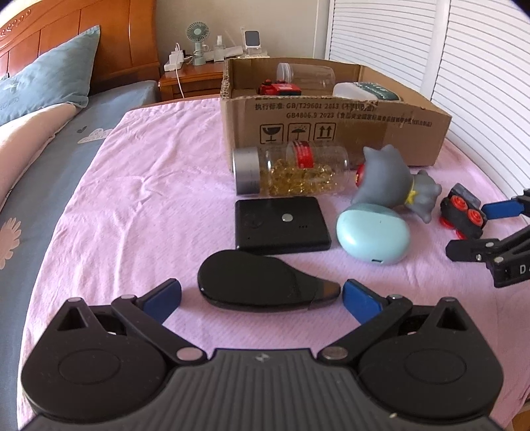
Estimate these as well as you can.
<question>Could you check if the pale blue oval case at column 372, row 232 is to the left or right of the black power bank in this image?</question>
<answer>Right</answer>
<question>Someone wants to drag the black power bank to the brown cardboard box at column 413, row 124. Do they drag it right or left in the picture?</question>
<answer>Right</answer>
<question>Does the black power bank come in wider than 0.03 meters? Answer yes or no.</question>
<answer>Yes</answer>
